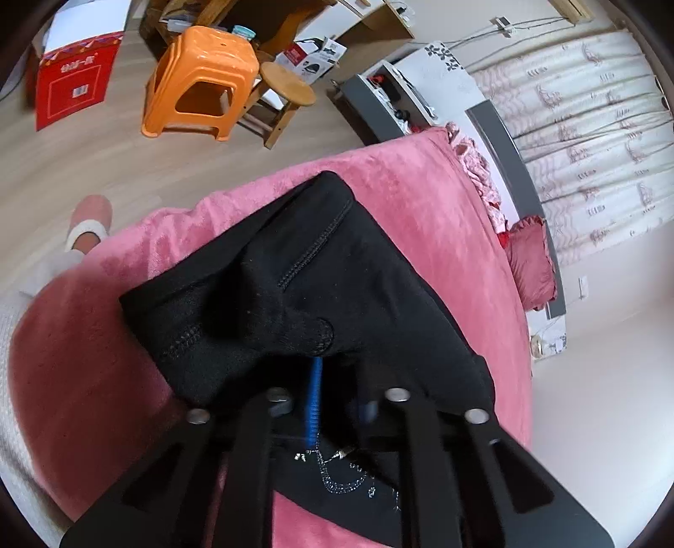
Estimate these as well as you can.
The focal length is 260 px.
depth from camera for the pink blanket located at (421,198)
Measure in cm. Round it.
Its depth is about 42 centimeters.
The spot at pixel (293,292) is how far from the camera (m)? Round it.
It's about 0.14 meters away.
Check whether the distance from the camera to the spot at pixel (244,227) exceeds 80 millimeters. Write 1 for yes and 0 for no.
1
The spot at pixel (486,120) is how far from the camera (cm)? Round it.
123 centimeters.
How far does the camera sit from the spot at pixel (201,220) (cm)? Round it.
About 15 centimeters from the camera.
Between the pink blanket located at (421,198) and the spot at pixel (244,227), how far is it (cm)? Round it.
36 centimeters or so.
